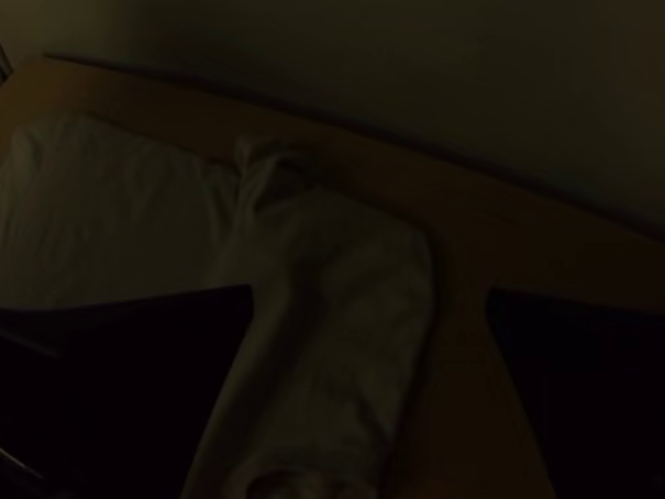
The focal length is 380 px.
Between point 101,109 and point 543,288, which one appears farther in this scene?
point 101,109

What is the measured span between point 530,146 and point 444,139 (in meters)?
0.085

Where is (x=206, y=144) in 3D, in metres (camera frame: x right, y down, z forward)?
(-0.132, -0.104, 0.363)

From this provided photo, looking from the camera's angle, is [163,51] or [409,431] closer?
[409,431]

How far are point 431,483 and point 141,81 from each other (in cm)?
53.4

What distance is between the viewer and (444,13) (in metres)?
0.224

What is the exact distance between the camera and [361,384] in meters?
0.261

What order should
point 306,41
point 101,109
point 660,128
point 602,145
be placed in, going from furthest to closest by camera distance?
1. point 101,109
2. point 306,41
3. point 602,145
4. point 660,128

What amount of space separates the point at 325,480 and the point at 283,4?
0.378 meters

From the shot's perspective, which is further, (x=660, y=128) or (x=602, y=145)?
(x=602, y=145)

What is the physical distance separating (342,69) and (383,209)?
136 millimetres

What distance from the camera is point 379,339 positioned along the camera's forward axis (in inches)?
10.74

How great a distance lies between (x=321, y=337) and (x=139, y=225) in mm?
200

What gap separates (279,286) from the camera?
26.9cm

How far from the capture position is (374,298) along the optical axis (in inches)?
11.20

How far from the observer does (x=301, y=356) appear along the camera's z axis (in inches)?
10.71

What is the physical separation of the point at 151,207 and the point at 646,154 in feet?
1.502

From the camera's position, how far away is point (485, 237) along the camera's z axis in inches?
11.94

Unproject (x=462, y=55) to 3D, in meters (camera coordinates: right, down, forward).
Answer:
(0.099, -0.149, 0.251)

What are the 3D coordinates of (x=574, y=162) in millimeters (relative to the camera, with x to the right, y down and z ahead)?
(222, -76, 290)

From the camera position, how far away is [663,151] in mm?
221

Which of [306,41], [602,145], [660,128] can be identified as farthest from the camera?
[306,41]

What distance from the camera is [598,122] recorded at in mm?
239
